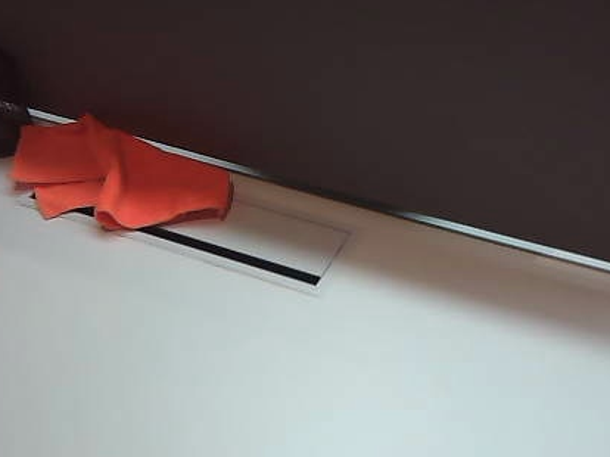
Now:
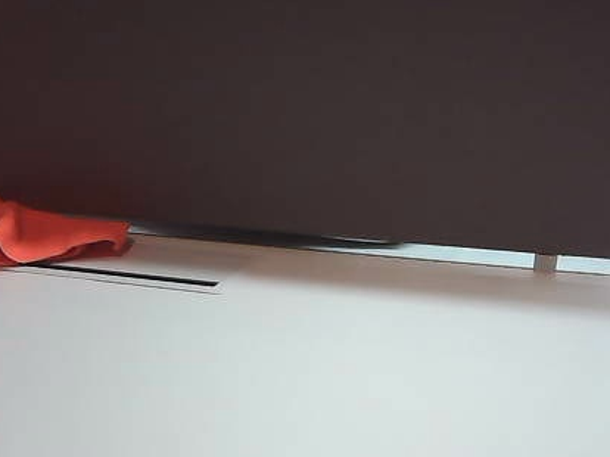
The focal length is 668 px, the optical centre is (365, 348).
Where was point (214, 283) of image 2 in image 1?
[316, 279]
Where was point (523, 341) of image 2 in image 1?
[607, 410]
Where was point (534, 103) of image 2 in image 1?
out of view
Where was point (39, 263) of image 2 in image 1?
[145, 228]
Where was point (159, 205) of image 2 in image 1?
[259, 158]
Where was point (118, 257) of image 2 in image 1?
[220, 221]
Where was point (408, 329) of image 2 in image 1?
[500, 379]
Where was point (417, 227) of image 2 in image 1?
[522, 226]
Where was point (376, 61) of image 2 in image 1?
[505, 73]
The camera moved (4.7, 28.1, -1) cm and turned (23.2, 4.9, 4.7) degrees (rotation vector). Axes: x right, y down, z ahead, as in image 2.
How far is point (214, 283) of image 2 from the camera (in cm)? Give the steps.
Same point in image 1: (316, 279)
Lens distortion: small
Corrected for the turn = (316, 279) rotated by (-23.2, -4.9, -4.7) degrees = (260, 564)
Parallax in y = 564 - 283 = 281 px
Pixels from centre = 564 - 348 = 216 px
Depth = (focal length · move down - pixels from centre · move ahead) / parallax = (668 · 28.1 - 216 · (-1)) / 281 = (18770.8 - (-216)) / 281 = 18986.8 / 281 = 67.6 cm
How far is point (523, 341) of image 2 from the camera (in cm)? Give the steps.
Same point in image 1: (607, 410)
Lens distortion: small
Corrected for the turn = (607, 410) rotated by (-23.2, -4.9, -4.7) degrees = (585, 683)
Parallax in y = 683 - 341 = 342 px
Pixels from centre = 683 - 348 = 335 px
Depth = (focal length · move down - pixels from centre · move ahead) / parallax = (668 · 28.1 - 335 · (-1)) / 342 = (18770.8 - (-335)) / 342 = 19105.8 / 342 = 55.9 cm
